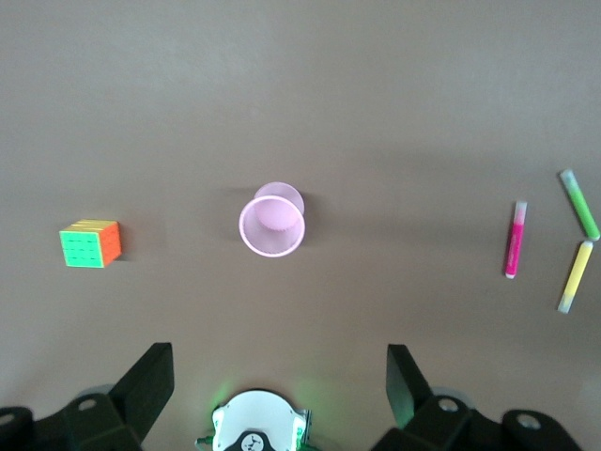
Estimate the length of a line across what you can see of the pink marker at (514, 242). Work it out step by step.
Physical span ≈ 13.0 cm
Opposite edges: (509, 277), (522, 201)
Span in pixels = √((522 - 509)² + (277 - 201)²) = 77 px
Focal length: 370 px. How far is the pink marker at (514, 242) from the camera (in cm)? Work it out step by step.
Distance from the camera = focal length × physical span / span in pixels = 370 × 13.0 / 77 = 62.5 cm
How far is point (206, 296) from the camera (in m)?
0.653
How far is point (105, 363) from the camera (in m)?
0.709
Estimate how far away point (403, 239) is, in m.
0.607
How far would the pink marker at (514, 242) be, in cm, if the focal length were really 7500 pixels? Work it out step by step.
Distance from the camera = focal length × physical span / span in pixels = 7500 × 13.0 / 77 = 1266.2 cm
